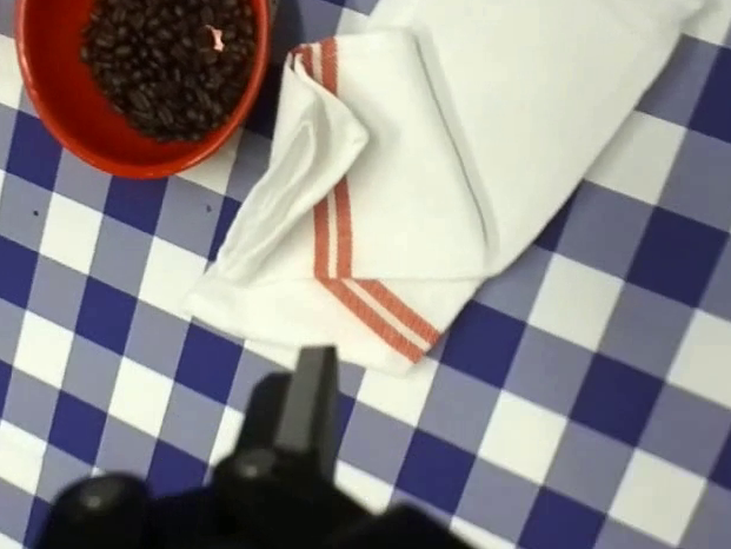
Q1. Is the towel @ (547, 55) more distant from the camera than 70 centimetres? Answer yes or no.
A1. no

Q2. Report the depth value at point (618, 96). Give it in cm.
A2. roughly 44.6 centimetres

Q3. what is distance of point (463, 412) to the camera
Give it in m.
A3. roughly 0.515 metres

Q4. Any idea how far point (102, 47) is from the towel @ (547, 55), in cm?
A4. roughly 26.6 centimetres

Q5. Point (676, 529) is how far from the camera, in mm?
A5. roughly 482 millimetres

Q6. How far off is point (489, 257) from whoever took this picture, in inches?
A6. roughly 19.1 inches

